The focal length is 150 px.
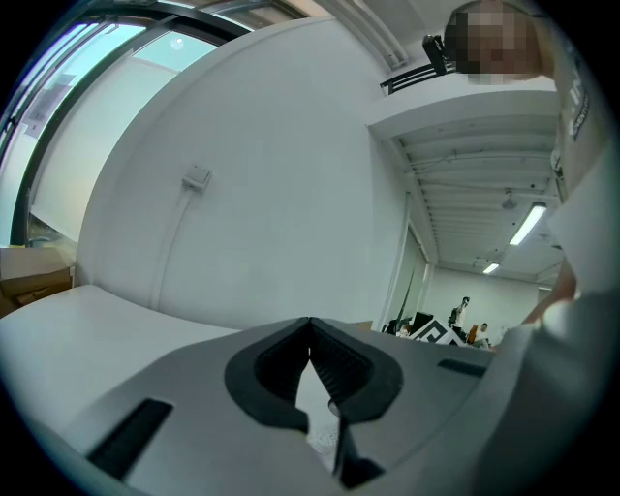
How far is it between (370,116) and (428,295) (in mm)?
4786

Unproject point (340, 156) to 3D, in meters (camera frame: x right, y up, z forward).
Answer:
(0.199, 0.597, 0.857)

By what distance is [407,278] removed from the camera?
2510 millimetres

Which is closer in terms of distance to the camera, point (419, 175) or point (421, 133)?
point (421, 133)

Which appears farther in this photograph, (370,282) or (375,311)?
(375,311)

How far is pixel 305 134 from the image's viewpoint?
685 millimetres

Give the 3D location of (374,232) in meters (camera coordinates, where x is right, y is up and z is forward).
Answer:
(0.542, 0.122, 1.171)

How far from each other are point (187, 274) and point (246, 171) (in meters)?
0.465

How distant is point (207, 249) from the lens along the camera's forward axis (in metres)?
0.483

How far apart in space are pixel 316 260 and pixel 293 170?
48.6 cm

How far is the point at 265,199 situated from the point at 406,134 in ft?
5.593

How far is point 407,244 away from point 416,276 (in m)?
1.255

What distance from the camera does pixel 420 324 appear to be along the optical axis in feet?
7.869

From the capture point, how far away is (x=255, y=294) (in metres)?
0.606

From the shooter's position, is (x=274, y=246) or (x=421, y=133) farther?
(x=421, y=133)

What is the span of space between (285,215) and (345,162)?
59.5cm

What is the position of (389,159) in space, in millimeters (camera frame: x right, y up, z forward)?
(862, 955, 1326)

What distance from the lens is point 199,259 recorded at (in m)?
0.465

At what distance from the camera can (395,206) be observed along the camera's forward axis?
4.771 feet

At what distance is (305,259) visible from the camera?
756 millimetres

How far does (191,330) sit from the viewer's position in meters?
0.357

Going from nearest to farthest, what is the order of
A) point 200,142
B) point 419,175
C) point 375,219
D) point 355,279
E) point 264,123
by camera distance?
1. point 200,142
2. point 264,123
3. point 355,279
4. point 375,219
5. point 419,175

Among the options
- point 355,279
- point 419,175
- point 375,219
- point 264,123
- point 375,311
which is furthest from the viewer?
point 419,175
